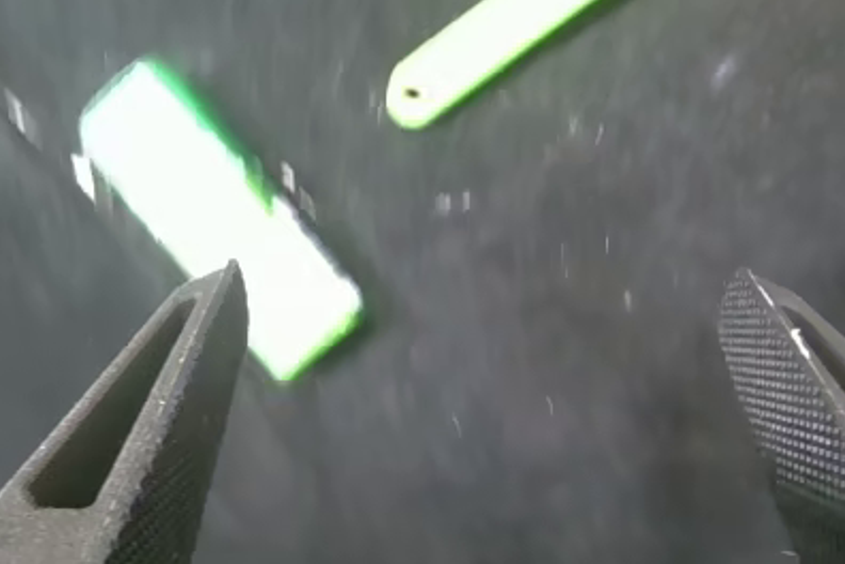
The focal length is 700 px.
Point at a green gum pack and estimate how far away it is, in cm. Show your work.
Pixel: (225, 214)
Edges: (171, 256), (265, 176)
Span in pixels = sqrt((265 - 171)^2 + (256 - 176)^2) = 123 px
Physical span: about 3.2 cm
Depth = focal length * physical span / span in pixels = 700 * 3.2 / 123 = 18.2 cm
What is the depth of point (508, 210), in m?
0.180
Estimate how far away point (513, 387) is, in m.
0.189
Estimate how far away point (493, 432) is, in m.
0.192
